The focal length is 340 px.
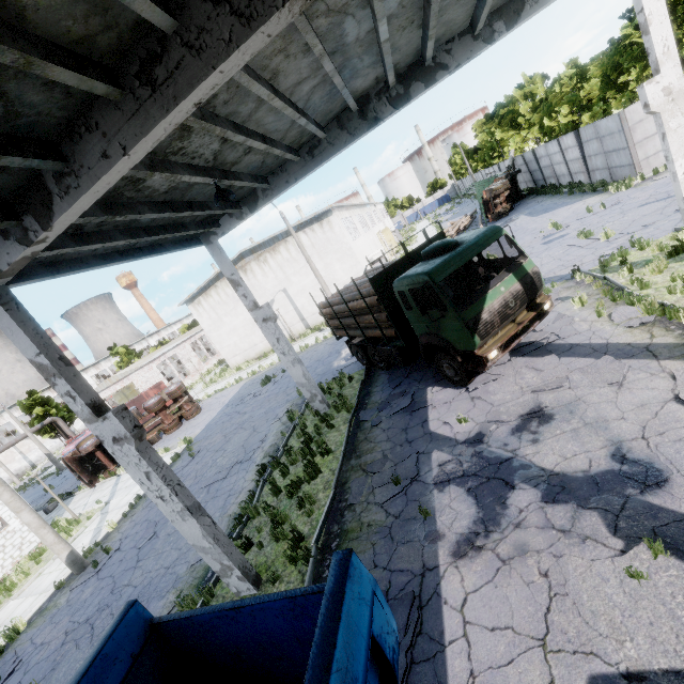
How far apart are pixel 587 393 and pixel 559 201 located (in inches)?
898

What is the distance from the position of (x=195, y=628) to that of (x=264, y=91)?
760 centimetres

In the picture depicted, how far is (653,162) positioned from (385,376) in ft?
63.0

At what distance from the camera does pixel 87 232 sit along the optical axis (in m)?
6.95

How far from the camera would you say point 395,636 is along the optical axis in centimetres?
284

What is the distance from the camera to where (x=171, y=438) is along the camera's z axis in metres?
23.4

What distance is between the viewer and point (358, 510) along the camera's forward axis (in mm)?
7891

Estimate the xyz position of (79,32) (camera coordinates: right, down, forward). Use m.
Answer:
(-2.62, -3.09, 3.42)

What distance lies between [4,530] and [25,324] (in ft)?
64.0

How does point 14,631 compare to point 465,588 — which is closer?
point 465,588

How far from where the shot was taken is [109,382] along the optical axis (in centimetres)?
3903

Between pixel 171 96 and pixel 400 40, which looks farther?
pixel 400 40

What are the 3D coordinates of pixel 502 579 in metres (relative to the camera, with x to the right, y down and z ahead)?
(2.38, 3.51, 5.05)

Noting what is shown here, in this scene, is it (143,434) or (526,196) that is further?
(526,196)

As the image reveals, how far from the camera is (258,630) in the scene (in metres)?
3.25

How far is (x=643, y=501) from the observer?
4.97 meters

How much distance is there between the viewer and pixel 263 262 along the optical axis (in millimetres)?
29219

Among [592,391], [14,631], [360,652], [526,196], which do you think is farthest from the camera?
[526,196]

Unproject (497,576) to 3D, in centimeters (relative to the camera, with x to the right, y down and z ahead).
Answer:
(233, 352, 512)

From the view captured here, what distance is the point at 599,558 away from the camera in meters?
4.66

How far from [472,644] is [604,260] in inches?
491

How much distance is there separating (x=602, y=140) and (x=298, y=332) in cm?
2488

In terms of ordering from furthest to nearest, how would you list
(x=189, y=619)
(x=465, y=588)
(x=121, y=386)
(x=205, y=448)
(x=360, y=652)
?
1. (x=121, y=386)
2. (x=205, y=448)
3. (x=465, y=588)
4. (x=189, y=619)
5. (x=360, y=652)
